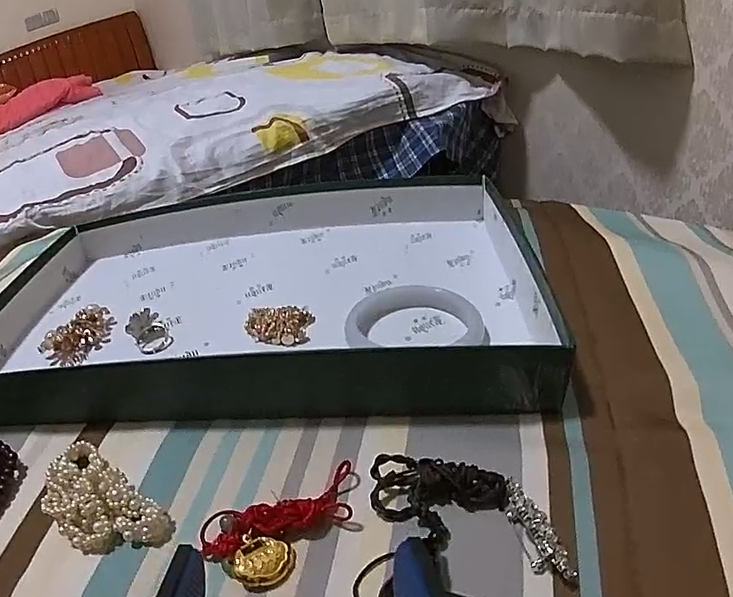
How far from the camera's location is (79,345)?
11.06 inches

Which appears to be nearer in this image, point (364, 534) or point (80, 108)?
point (364, 534)

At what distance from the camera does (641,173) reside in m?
0.802

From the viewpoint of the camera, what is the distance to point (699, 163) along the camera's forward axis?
702mm

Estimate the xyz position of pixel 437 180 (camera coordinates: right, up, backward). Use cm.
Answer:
(5.2, 8.6, -37.8)

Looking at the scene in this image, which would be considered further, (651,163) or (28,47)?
(28,47)

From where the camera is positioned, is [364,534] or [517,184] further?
[517,184]

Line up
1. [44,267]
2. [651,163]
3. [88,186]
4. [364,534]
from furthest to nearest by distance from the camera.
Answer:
[651,163] > [88,186] > [44,267] > [364,534]

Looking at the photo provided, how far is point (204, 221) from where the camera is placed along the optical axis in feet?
1.289

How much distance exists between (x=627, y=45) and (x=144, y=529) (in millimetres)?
809

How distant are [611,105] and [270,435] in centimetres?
84.2

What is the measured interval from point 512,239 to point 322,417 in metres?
0.159

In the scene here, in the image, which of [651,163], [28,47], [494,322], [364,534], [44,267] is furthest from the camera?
[28,47]

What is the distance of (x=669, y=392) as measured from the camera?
0.219m

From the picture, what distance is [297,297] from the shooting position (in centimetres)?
30.8

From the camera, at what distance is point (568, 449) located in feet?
0.638

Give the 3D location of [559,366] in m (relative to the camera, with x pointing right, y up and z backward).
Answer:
(0.077, -0.024, -0.200)

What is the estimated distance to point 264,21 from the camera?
1.257 meters

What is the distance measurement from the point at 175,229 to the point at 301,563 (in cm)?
30.6

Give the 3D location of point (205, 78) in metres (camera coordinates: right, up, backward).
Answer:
(-0.397, 0.608, -1.294)

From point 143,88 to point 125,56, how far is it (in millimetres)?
1174

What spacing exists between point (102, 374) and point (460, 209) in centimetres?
27.0

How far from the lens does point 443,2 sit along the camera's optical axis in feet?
2.771
